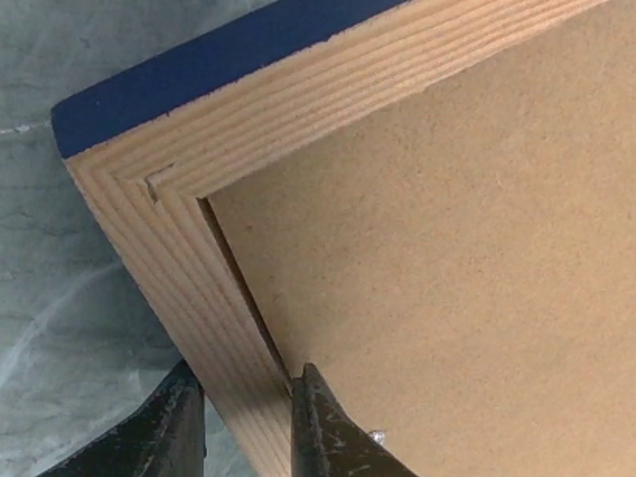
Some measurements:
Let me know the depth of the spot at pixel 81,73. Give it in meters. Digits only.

0.106

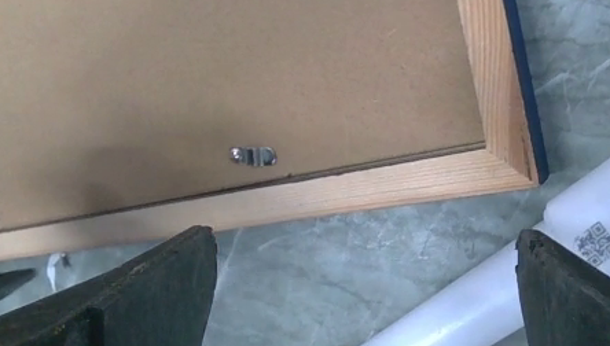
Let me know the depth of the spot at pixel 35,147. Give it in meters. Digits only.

0.345

